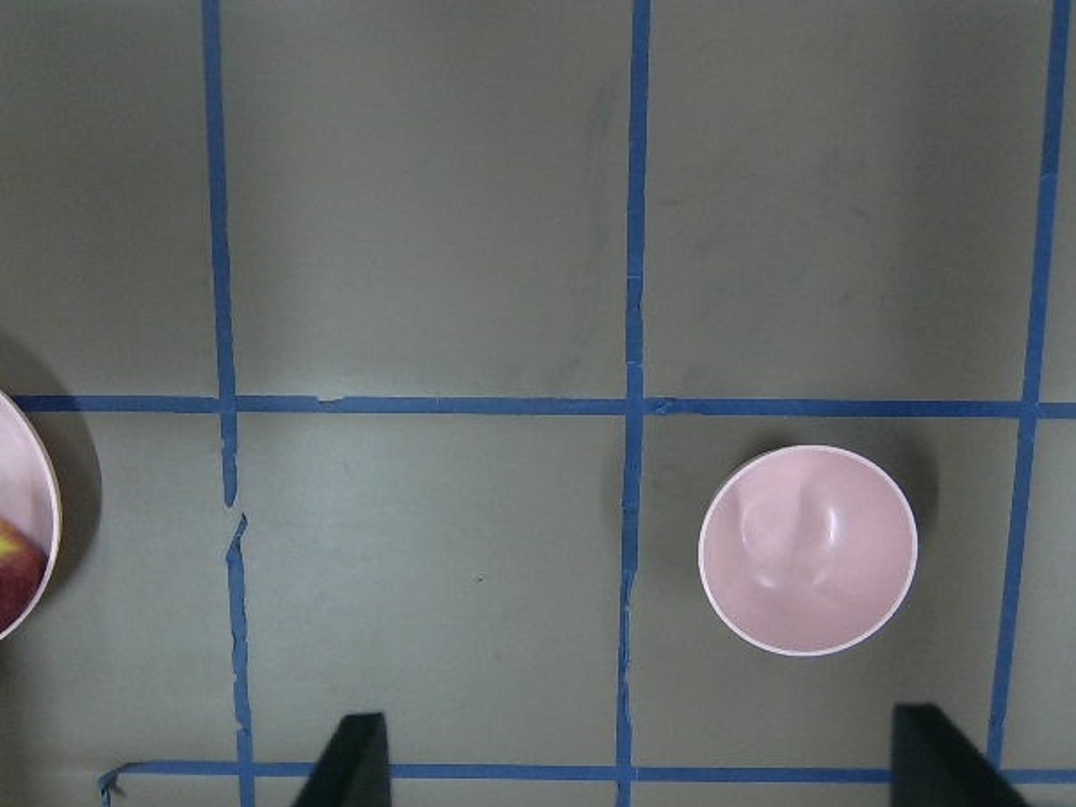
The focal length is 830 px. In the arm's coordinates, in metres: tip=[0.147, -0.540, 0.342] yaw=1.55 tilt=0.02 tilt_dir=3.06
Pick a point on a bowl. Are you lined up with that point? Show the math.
Bowl: pixel (809, 535)
Where the gripper would land: (598, 475)
Error right in the picture ≈ 0.128 m
Error up in the picture ≈ -0.039 m
Picture right, in the arm's axes = (cos(yaw), sin(yaw)) = (cos(1.55), sin(1.55)) = (0.021, 1.000)
Picture up, in the arm's axes = (-sin(yaw), cos(yaw)) = (-1.000, 0.021)
Move = error right × picture right + error up × picture up = 0.128 × (0.021, 1.000) + (-0.039) × (-1.000, 0.021) = (0.042, 0.127) m
New position = tip + move = (0.147, -0.540) + (0.042, 0.127) = (0.189, -0.413) m
Distance to move = √(0.042² + 0.127²) = 0.134 m
Lined up (within 0.02 m)? 0.134 ≥ 0.02, so no
